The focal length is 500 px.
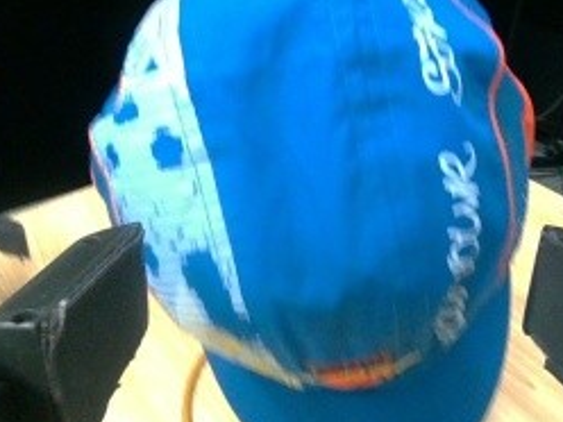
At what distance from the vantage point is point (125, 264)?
8.3 cm

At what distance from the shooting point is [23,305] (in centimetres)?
6.5

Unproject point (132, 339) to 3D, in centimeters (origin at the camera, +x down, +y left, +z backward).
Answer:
(2.3, 2.6, -8.7)

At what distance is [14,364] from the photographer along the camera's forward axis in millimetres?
61

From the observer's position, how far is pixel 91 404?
7.2 cm

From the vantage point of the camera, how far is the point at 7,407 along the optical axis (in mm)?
62

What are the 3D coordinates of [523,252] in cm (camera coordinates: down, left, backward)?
(3.4, -19.8, -39.9)

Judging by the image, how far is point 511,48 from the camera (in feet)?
4.518

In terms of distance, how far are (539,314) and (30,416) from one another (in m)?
0.086

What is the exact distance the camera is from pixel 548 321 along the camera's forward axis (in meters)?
0.089

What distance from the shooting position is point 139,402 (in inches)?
12.43

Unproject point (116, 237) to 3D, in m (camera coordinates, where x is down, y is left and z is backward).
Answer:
(0.005, 0.029, -0.087)

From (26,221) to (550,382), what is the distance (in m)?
0.467

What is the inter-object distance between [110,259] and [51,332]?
1.9 cm

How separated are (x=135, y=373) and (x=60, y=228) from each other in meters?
0.200

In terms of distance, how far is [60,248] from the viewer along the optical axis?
0.446m
